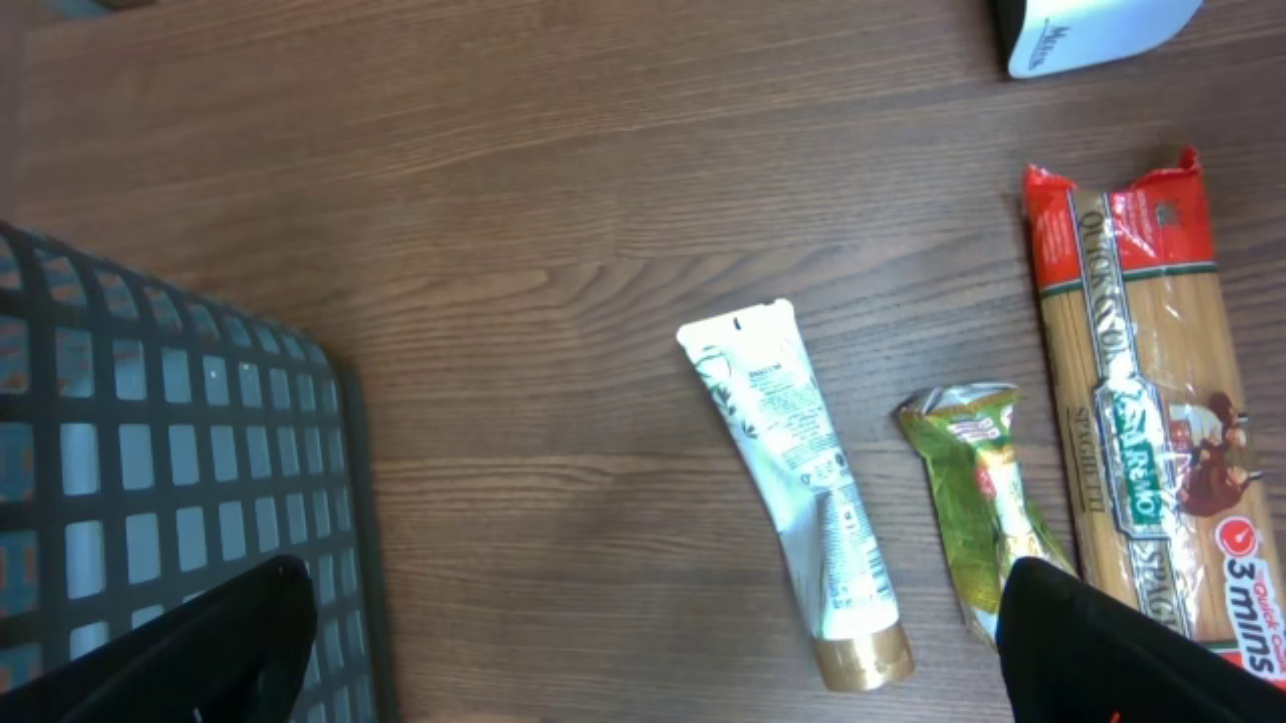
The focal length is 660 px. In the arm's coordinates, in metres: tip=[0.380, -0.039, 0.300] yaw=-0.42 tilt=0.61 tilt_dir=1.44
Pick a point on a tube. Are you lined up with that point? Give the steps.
Tube: at (744, 344)
Where the gripper would land if it went straight down: (740, 483)
Gap right in the picture ≈ 0.004 m
Gap up in the picture ≈ 0.080 m
Picture right, in the arm's axes = (cos(yaw), sin(yaw)) = (cos(-0.42), sin(-0.42)) = (0.913, -0.408)
Picture up, in the arm's axes = (-sin(yaw), cos(yaw)) = (0.408, 0.913)
Move = gap right · picture right + gap up · picture up = 0.004 · (0.913, -0.408) + 0.080 · (0.408, 0.913) = (0.036, 0.071) m
Goal = tip + move = (0.380, -0.039) + (0.036, 0.071) = (0.416, 0.032) m
Distance to move = √(0.036² + 0.071²) = 0.080 m
Lined up (within 0.02 m)? 0.080 ≥ 0.02, so no
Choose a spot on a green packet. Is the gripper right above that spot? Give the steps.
Green packet: at (953, 418)
Where the gripper would land if it went straight down: (740, 483)
Gap right in the picture ≈ 0.107 m
Gap up in the picture ≈ 0.037 m
Picture right, in the arm's axes = (cos(yaw), sin(yaw)) = (cos(-0.42), sin(-0.42)) = (0.913, -0.408)
Picture up, in the arm's axes = (-sin(yaw), cos(yaw)) = (0.408, 0.913)
Move = gap right · picture right + gap up · picture up = 0.107 · (0.913, -0.408) + 0.037 · (0.408, 0.913) = (0.113, -0.010) m
Goal = tip + move = (0.380, -0.039) + (0.113, -0.010) = (0.493, -0.049) m
Distance to move = √(0.113² + (-0.010)²) = 0.113 m
Lined up (within 0.02 m)? 0.113 ≥ 0.02, so no
